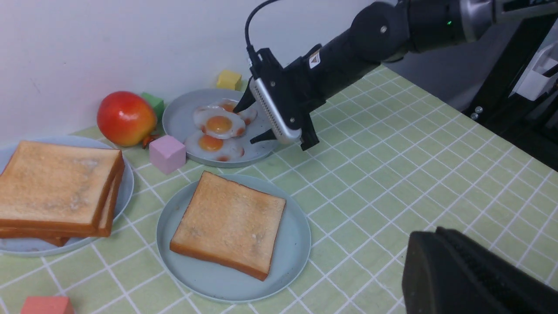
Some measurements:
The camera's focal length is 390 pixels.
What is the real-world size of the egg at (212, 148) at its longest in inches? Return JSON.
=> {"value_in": 3.8}
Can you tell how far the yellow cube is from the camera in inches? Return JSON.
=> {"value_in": 29.2}
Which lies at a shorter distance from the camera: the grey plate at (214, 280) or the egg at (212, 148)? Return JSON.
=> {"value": "grey plate"}
